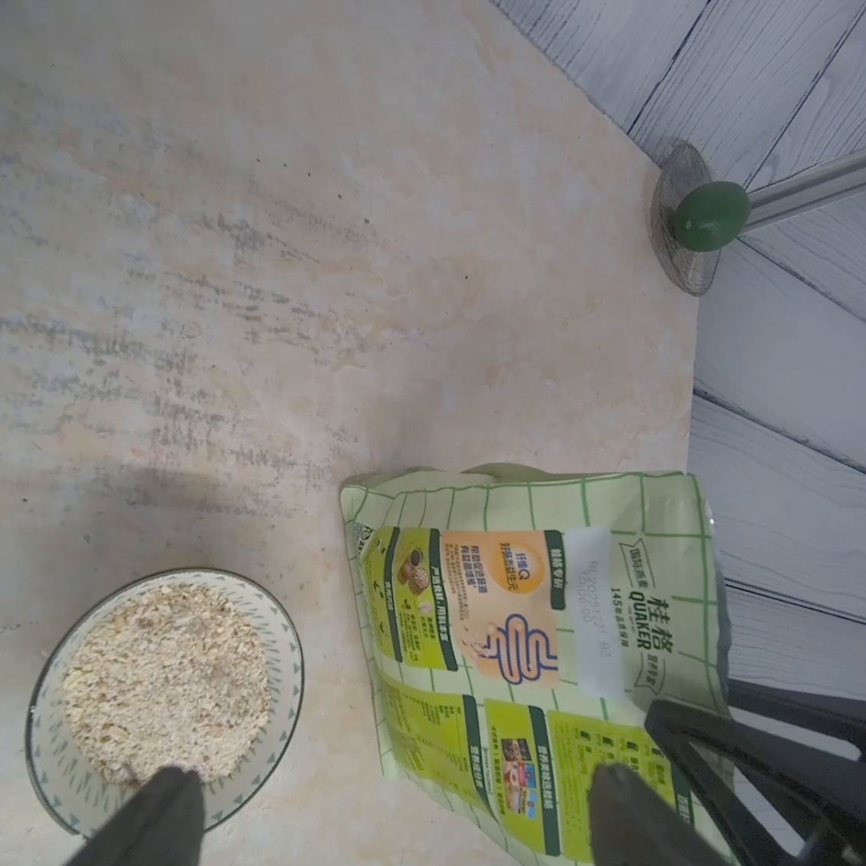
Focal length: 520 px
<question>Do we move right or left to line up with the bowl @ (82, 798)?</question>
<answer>left</answer>
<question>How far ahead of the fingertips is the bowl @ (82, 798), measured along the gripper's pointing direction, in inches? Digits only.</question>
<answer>3.0</answer>
